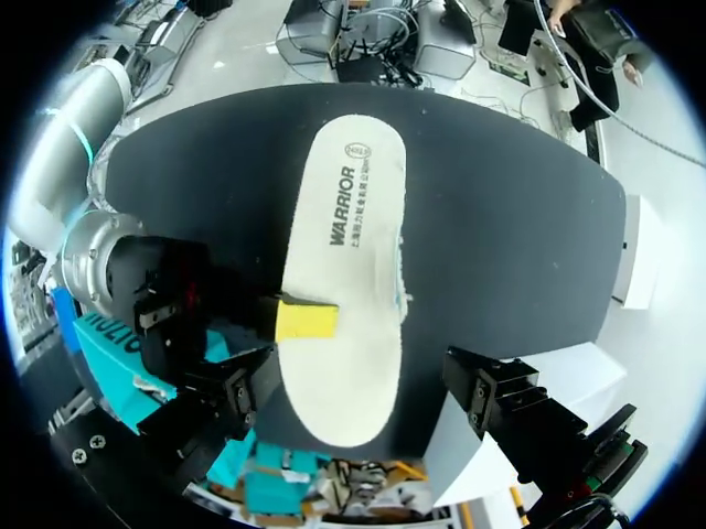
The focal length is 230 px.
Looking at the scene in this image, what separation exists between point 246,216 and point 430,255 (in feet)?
0.80

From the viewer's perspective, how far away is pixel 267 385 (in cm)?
9.0

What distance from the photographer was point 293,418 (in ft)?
1.20

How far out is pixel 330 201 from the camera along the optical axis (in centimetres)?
14.0

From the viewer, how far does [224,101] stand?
0.23 m

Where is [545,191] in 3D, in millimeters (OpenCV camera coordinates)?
(276, -119, 249)

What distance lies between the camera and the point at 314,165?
0.14 metres

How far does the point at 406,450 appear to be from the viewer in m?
0.38

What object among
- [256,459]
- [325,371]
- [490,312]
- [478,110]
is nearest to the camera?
[325,371]

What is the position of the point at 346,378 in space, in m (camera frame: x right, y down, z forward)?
(-0.009, 0.074, 0.148)

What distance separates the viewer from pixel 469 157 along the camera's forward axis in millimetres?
247

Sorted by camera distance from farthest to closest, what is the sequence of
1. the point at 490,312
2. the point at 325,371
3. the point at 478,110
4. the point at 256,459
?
the point at 256,459, the point at 490,312, the point at 478,110, the point at 325,371

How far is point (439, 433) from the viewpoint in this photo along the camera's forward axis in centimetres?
32.8

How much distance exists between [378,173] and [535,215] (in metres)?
0.27

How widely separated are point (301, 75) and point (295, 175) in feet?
2.98

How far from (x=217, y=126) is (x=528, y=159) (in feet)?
1.48

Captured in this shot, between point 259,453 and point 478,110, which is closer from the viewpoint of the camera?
point 478,110

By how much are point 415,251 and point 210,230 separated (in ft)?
0.93

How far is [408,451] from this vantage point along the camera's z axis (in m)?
0.39

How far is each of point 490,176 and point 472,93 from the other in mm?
1022

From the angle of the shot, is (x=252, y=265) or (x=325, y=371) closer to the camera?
(x=325, y=371)

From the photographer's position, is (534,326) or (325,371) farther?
(534,326)

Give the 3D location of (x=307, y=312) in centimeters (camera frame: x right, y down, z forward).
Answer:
(-3.0, 2.4, 13.2)
